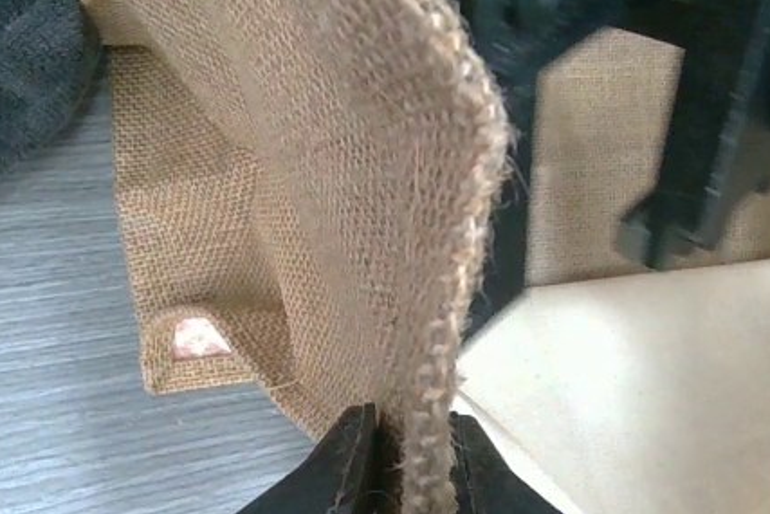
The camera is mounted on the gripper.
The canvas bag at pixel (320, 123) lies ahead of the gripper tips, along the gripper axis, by 2cm.
